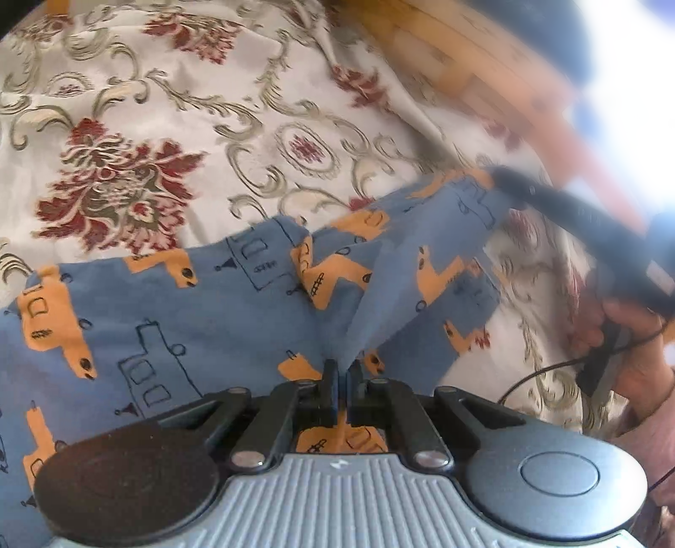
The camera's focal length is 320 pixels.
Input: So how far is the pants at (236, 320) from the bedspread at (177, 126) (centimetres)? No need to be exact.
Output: The distance is about 23cm.
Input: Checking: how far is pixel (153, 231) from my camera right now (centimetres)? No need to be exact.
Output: That's 20cm.
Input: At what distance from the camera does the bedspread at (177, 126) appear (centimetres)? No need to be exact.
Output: 26cm, roughly.
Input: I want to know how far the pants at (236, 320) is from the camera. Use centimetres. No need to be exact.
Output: Its depth is about 19cm.
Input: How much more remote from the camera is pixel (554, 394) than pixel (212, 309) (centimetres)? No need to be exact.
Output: Approximately 10cm.
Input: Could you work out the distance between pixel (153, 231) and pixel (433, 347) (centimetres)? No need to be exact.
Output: About 24cm.
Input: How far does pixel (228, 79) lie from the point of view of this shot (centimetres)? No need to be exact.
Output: It's 31cm away.
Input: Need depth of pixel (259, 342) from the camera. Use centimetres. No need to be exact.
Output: I'd say 19cm.
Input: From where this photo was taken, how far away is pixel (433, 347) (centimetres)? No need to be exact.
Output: I'd estimate 26cm.
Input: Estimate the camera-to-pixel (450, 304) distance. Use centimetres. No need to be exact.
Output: 29cm from the camera.
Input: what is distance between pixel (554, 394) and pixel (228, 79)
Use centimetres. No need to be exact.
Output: I'd say 55cm.
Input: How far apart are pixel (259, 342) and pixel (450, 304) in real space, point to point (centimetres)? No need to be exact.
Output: The distance is about 19cm.
